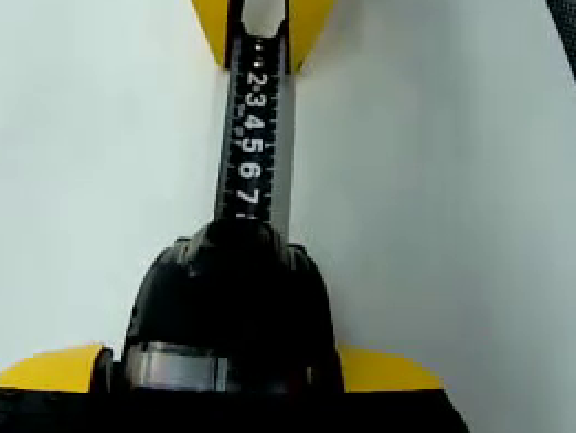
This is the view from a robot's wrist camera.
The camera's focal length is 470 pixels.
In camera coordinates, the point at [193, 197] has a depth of 18.7 cm.
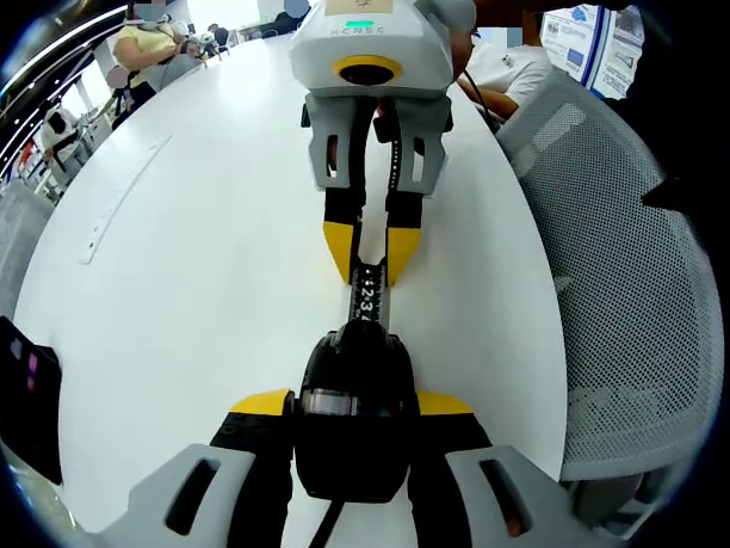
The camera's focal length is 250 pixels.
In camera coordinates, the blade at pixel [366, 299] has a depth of 18.0 cm.
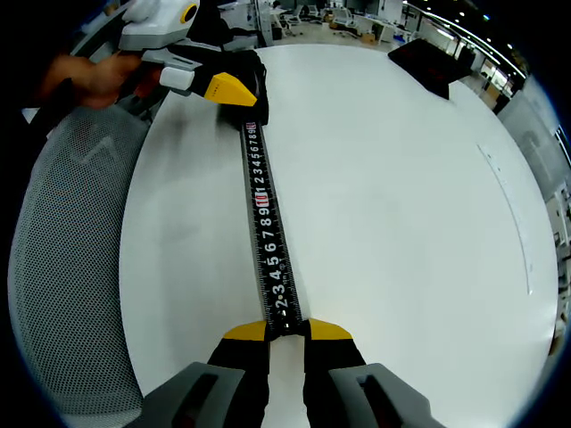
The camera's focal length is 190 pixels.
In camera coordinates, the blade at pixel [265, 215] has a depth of 13.3 cm.
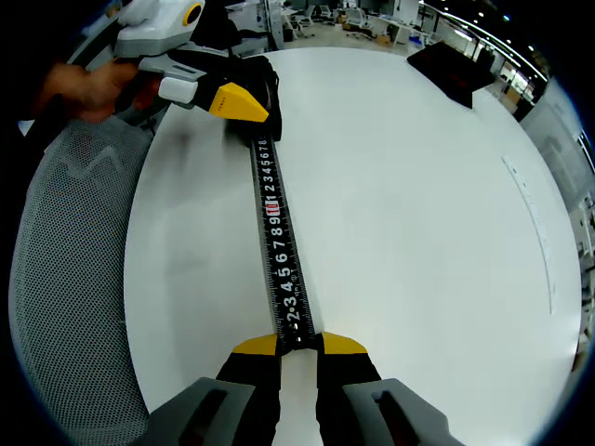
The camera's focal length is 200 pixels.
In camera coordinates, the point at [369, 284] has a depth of 13.6 cm.
